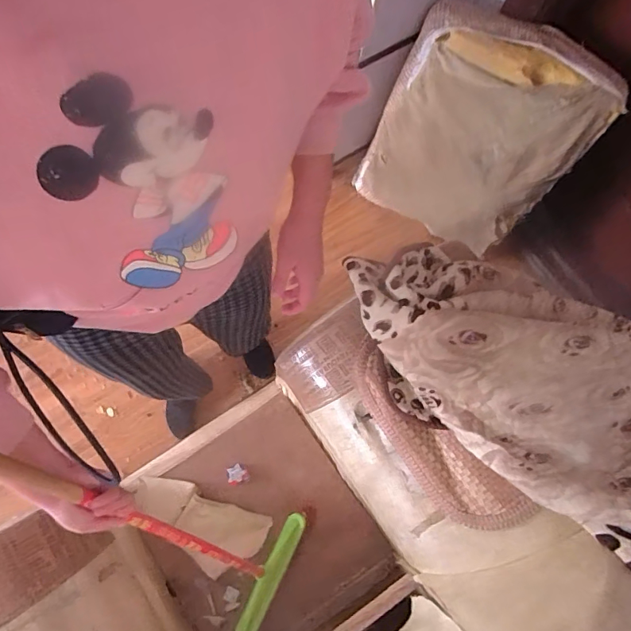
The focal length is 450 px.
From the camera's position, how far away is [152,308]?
41.3cm

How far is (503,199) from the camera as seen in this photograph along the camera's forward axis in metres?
1.53

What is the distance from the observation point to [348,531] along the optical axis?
3.870 ft

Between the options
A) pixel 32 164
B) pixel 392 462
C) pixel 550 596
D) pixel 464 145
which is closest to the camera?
pixel 32 164

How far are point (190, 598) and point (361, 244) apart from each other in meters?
1.28

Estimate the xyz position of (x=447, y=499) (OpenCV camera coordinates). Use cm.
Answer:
(26.1, 37.0, 89.5)

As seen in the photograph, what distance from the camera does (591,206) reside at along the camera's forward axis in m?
1.57

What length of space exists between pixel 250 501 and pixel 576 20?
5.210 feet

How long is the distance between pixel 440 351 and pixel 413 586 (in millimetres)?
537

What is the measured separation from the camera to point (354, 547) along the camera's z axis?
1.15m

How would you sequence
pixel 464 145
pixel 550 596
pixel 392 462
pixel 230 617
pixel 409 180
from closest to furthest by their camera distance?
pixel 550 596 → pixel 392 462 → pixel 230 617 → pixel 464 145 → pixel 409 180

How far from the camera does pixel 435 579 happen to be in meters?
0.91

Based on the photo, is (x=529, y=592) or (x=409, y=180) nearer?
(x=529, y=592)

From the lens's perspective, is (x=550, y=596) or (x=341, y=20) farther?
(x=550, y=596)

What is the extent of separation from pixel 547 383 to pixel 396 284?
1.079 feet

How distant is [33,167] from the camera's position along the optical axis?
259 millimetres

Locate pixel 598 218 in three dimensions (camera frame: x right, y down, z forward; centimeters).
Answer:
(91.0, -30.8, 156.9)

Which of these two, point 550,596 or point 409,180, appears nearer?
point 550,596

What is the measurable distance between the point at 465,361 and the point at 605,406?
25.6 cm

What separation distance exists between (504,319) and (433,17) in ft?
2.88

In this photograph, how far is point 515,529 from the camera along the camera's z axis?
88.4 cm

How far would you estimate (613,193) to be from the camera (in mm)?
1505

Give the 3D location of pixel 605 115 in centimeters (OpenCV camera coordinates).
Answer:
(75.1, -51.6, 128.6)
